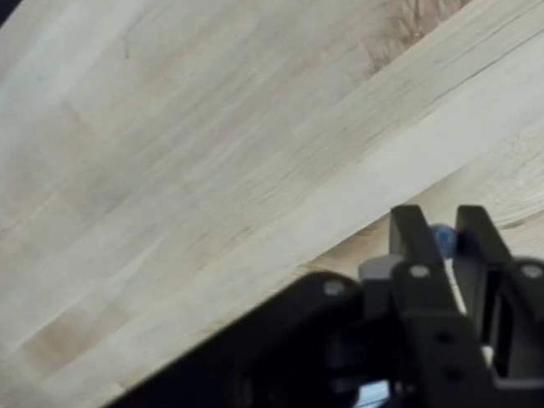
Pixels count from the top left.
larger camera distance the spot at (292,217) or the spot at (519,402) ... The spot at (292,217)
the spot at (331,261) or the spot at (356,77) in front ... The spot at (356,77)
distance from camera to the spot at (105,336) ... 0.60 meters
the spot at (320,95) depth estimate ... 0.41 meters
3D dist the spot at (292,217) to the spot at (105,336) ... 0.24 meters
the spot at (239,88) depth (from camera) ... 0.43 meters
